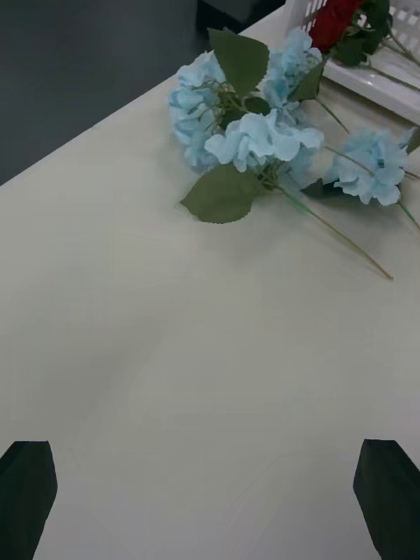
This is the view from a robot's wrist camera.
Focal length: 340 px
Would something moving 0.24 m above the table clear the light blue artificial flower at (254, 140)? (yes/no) yes
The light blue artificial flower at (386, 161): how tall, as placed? 0.083 m
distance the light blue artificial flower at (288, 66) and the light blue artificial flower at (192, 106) 0.170 m
